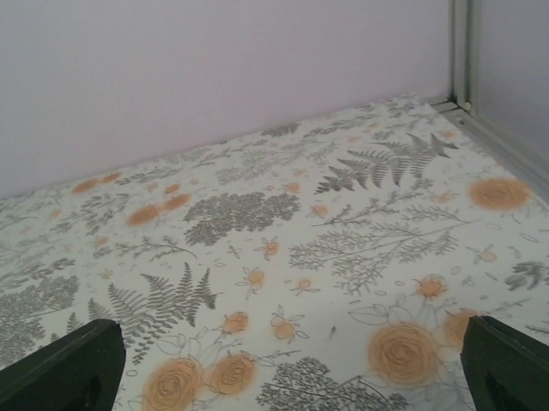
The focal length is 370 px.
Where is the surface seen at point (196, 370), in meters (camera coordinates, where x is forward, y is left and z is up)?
(0.240, 0.051, -0.108)

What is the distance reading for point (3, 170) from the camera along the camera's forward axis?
1.880 ft

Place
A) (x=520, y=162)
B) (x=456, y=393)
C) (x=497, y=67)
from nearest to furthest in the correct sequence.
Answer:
(x=456, y=393)
(x=520, y=162)
(x=497, y=67)

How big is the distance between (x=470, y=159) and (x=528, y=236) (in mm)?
117

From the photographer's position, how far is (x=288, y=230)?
0.34m

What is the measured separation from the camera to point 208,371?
0.24 meters

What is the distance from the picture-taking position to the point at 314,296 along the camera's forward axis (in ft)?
0.87

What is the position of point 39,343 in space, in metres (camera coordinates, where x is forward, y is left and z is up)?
(0.301, 0.189, -0.112)

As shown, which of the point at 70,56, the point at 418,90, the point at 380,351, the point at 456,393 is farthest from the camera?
the point at 418,90

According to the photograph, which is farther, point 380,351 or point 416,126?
point 416,126

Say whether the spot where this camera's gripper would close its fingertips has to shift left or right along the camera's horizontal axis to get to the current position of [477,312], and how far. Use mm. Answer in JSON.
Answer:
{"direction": "right", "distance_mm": 119}

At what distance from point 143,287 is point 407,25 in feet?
1.48

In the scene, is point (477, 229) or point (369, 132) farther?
point (369, 132)

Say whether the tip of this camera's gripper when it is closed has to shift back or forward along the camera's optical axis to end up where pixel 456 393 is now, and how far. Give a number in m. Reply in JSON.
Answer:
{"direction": "forward", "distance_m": 0.090}

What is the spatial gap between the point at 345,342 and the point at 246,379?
2.55 inches

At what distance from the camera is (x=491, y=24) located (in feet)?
1.38

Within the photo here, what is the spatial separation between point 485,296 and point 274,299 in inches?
5.58

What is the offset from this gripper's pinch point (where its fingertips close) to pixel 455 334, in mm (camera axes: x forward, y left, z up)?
(116, -101, -41)

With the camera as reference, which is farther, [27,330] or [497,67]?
[497,67]

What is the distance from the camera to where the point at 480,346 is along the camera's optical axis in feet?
0.29

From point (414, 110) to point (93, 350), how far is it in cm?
47.6

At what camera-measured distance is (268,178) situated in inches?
16.83

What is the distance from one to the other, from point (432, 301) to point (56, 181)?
0.58 metres

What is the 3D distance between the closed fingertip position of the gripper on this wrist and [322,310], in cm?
16.4

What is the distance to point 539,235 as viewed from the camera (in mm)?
254

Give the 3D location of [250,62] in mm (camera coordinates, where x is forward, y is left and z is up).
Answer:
(498, 31, 193)

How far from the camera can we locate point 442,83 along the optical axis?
523mm
